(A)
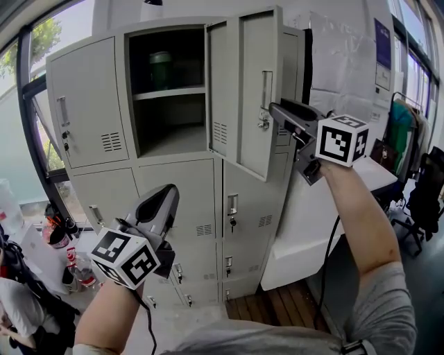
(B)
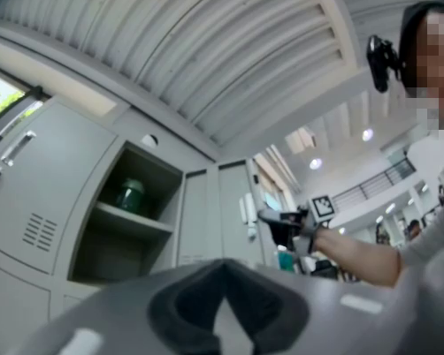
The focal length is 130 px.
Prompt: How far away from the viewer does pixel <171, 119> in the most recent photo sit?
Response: around 4.0ft

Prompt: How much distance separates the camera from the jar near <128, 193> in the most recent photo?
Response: around 1.3ft

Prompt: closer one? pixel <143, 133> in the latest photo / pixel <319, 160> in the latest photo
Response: pixel <143, 133> in the latest photo

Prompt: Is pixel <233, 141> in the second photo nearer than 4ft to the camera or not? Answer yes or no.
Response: no

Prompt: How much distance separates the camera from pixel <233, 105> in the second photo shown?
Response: around 4.5ft

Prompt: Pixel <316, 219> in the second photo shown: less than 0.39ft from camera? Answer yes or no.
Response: no

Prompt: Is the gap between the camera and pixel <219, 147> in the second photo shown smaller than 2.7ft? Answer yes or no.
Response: no

